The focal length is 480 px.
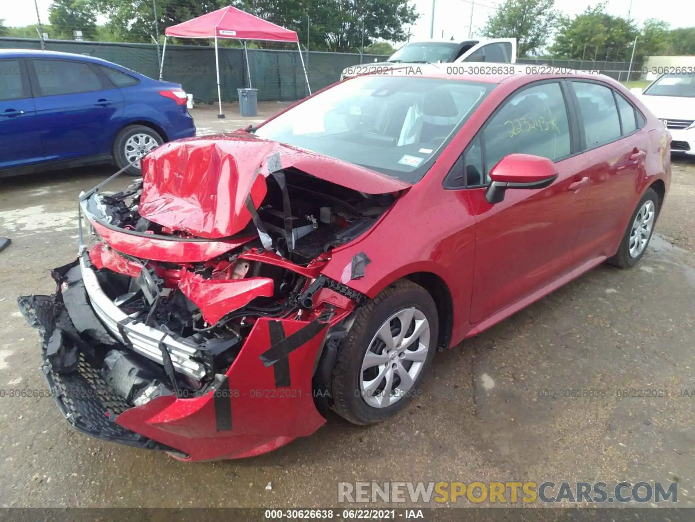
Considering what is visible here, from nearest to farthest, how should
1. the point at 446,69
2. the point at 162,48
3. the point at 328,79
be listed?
the point at 446,69 < the point at 162,48 < the point at 328,79

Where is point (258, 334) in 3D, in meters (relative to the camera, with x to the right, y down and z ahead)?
(-0.33, 0.27, 1.77)

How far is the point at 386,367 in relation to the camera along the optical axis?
7.66ft

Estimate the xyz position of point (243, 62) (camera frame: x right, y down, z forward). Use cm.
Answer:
(-377, -722, 1747)

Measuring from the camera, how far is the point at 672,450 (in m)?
2.36

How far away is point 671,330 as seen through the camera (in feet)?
11.2

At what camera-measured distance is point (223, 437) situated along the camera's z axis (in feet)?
6.12

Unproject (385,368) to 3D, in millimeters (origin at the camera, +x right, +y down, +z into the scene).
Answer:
(185, 519, 2332)

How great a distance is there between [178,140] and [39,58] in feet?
15.1

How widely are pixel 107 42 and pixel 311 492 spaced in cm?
1599

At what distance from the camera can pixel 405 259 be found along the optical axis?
7.14 feet

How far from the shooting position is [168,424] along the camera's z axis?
1733 millimetres

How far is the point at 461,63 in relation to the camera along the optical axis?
3348mm

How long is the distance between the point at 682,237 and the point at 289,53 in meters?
16.1

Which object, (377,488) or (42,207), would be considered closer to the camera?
(377,488)

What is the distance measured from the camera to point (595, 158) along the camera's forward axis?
326 centimetres

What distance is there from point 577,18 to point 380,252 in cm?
4964

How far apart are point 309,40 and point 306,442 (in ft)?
90.7

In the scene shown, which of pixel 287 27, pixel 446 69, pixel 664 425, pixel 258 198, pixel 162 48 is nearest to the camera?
pixel 258 198

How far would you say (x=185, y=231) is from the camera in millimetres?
2238

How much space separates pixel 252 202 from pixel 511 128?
5.28ft

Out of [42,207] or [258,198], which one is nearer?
[258,198]
